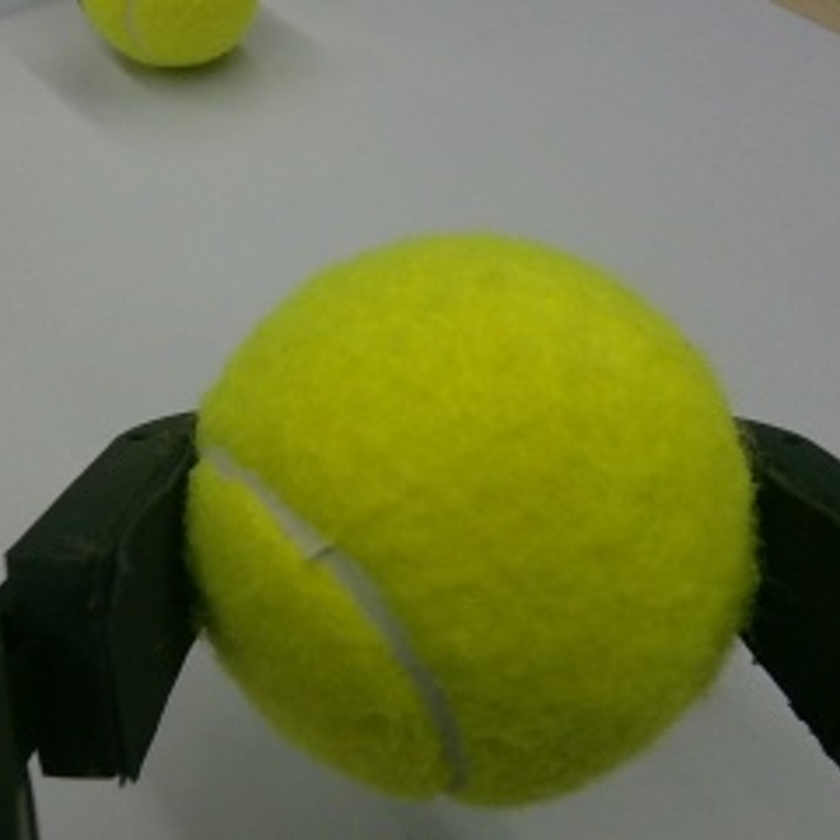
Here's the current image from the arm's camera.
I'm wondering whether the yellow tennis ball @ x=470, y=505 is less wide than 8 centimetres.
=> Yes
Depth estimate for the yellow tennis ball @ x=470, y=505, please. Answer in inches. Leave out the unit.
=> 2.7
